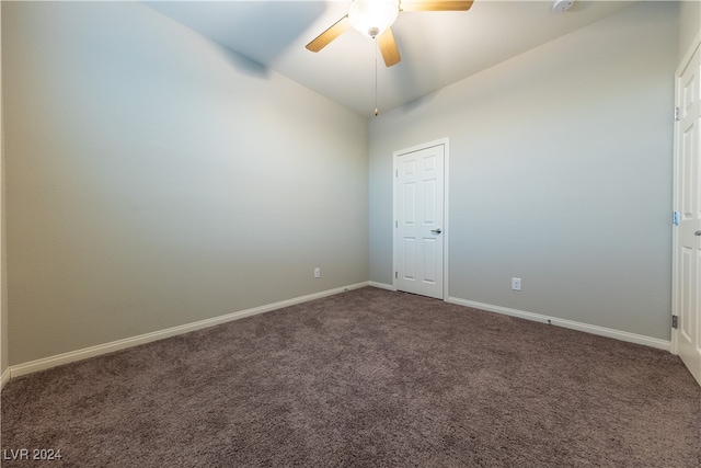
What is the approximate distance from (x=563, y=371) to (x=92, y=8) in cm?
409

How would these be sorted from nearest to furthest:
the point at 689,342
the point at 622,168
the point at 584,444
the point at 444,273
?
the point at 584,444 < the point at 689,342 < the point at 622,168 < the point at 444,273

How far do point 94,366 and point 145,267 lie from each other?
2.32ft

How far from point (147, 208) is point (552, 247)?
362cm

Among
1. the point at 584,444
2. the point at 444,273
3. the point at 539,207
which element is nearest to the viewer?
the point at 584,444

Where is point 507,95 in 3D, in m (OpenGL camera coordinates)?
(1.67, 1.46, -2.63)

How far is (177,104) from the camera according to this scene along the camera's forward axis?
217 centimetres

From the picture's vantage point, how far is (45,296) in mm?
1648

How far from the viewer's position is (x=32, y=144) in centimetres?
160

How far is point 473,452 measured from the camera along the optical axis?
1.02m

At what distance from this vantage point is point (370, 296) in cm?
338

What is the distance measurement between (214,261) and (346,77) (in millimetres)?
2497

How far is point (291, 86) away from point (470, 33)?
6.34 feet

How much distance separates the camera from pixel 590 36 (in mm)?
2143

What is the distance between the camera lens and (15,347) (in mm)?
1560

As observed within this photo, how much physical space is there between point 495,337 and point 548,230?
1169 millimetres

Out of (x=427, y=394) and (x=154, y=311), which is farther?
(x=154, y=311)

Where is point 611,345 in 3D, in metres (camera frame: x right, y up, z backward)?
(2.04, -0.87, -1.93)

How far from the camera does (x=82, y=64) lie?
175cm

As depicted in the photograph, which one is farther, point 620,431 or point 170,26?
point 170,26

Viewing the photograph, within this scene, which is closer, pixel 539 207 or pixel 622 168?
pixel 622 168

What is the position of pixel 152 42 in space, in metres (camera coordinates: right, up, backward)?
(-1.61, 1.56, -2.02)

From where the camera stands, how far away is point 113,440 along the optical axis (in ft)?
3.56
